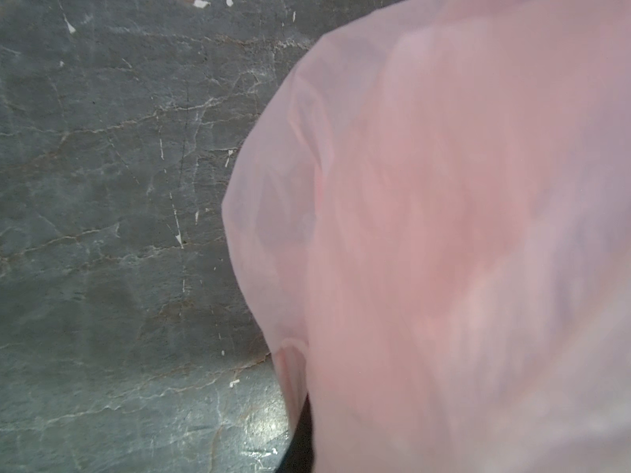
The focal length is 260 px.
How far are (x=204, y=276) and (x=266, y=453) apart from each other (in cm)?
8.5

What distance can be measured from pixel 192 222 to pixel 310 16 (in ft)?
0.400

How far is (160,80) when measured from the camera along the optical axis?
133 millimetres

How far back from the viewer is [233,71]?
138 millimetres

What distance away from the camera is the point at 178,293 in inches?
5.15

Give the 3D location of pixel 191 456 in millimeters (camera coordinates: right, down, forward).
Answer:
(-56, 93, 129)

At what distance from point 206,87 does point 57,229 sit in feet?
0.293

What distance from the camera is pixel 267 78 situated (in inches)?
5.49

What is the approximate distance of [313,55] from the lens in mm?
142

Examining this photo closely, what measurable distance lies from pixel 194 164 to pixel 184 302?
0.204ft

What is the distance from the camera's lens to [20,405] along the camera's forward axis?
0.400 feet

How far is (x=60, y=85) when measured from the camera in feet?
0.419

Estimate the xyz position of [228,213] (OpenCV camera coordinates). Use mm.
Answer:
(-42, -11, 134)

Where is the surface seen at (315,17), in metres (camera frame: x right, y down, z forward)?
(0.000, -0.114, 0.144)

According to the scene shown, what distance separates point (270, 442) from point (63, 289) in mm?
113

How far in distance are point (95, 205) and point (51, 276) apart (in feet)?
0.107

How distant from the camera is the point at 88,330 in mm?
126

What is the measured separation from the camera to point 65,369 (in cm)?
12.4
